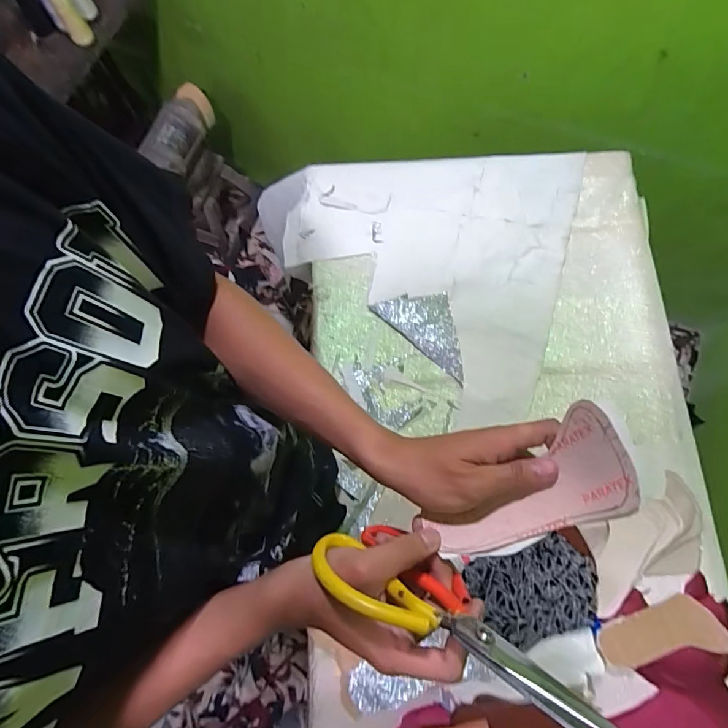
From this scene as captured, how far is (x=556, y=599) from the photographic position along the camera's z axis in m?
0.564

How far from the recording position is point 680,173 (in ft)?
3.194

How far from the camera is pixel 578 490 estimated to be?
0.296 meters

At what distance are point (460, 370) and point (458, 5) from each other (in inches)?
30.31

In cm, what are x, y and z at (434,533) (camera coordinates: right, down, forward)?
(5.3, 12.5, 31.8)

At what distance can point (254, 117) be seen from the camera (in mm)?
1370

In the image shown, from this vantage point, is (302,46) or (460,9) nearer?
(460,9)

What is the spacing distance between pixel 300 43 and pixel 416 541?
120.1 centimetres

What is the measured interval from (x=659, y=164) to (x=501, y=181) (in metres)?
0.456

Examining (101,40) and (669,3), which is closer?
(669,3)

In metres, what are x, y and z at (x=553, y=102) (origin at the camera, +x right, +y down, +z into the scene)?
(0.439, -0.602, 0.999)

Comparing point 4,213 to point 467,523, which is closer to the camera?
point 4,213

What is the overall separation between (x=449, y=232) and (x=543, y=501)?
59.2 cm

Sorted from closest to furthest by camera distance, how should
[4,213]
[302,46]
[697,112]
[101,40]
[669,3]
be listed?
1. [4,213]
2. [669,3]
3. [697,112]
4. [101,40]
5. [302,46]

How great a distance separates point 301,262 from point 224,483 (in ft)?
1.810

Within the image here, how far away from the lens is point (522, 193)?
806 mm

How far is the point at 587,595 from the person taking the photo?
558 mm

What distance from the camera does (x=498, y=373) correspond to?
73.4 cm

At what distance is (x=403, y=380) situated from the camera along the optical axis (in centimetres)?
72.3

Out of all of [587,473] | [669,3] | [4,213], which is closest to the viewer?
[4,213]

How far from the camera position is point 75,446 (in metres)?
0.215

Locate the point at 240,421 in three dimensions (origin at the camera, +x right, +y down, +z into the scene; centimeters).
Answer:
(-10.8, 5.1, 38.2)

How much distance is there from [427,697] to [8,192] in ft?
2.303
